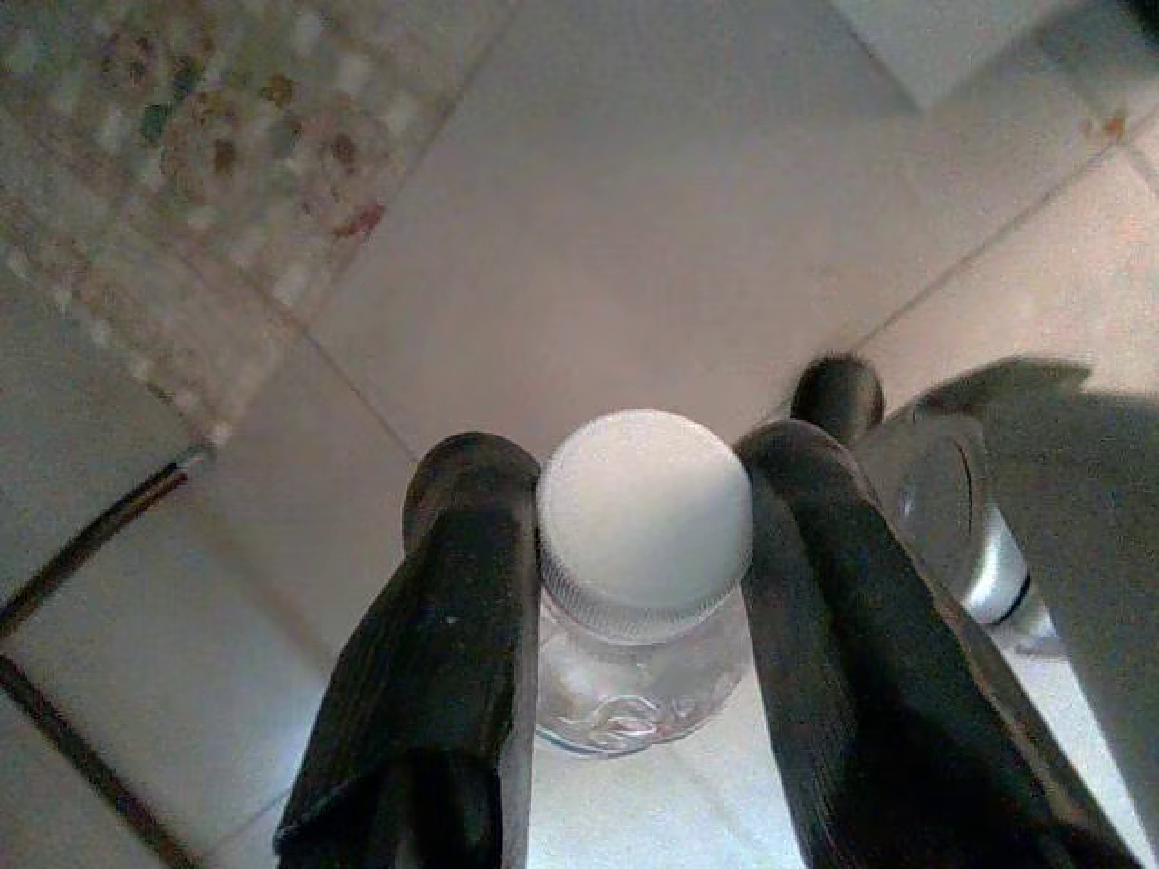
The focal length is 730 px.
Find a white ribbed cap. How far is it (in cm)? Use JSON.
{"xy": [645, 502], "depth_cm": 9.0}
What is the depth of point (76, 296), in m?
0.70
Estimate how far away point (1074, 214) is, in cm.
53.1
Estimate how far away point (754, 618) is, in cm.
9.2
